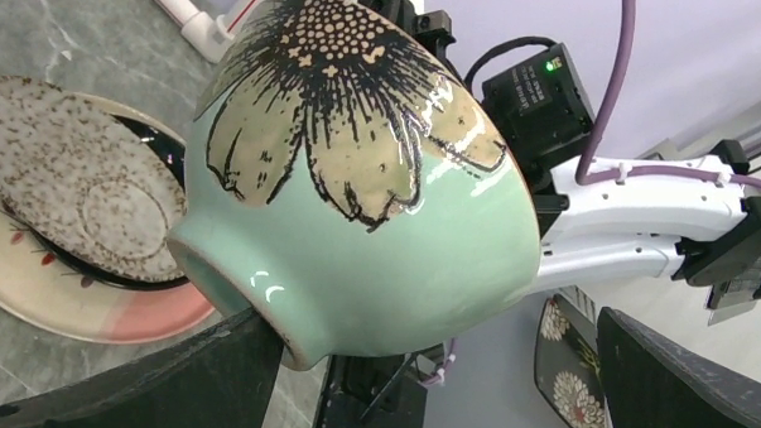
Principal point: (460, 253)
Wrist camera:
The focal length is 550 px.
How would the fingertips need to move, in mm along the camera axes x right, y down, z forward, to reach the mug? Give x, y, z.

(-18, -23, -22)

